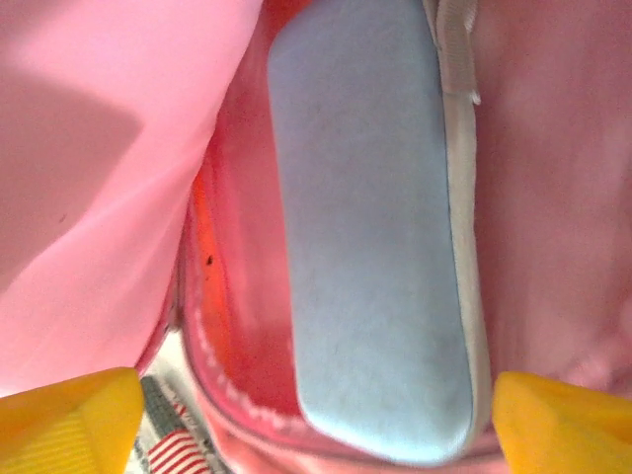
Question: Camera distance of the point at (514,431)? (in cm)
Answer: 8.4

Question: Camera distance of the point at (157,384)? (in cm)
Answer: 38.1

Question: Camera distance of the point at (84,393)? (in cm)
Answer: 7.6

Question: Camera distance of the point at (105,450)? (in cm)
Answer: 8.0

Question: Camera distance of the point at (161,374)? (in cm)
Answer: 40.8

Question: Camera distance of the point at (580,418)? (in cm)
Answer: 6.8

